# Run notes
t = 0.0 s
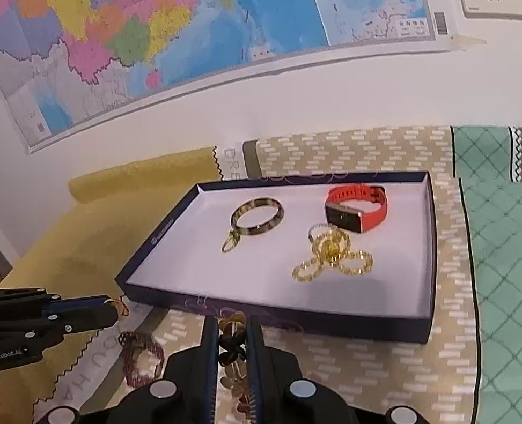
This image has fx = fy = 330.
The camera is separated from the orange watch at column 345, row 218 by 31.4 centimetres.
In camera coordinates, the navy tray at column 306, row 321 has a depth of 22.8 centimetres.
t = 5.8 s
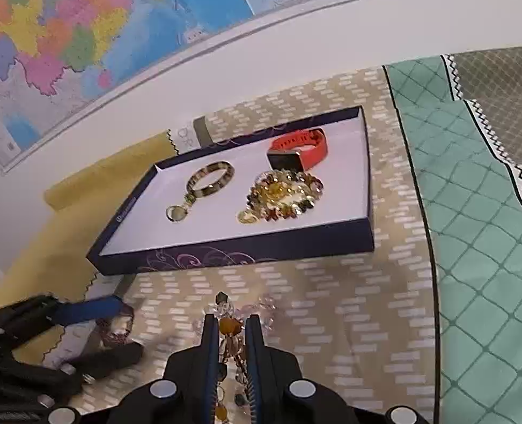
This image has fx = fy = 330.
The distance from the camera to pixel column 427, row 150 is 27.7 centimetres.
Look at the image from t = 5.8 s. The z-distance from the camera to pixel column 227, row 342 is 12.2 centimetres.
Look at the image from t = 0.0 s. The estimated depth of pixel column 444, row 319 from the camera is 20.9 centimetres.
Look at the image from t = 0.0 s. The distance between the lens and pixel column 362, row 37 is 34.9 centimetres.
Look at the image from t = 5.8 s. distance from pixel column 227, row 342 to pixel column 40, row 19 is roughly 62.1 centimetres
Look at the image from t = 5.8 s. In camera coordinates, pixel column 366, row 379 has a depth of 15.5 centimetres.
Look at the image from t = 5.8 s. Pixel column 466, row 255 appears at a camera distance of 18.3 centimetres.
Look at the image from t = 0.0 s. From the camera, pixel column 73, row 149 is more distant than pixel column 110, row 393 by 42.0 centimetres.
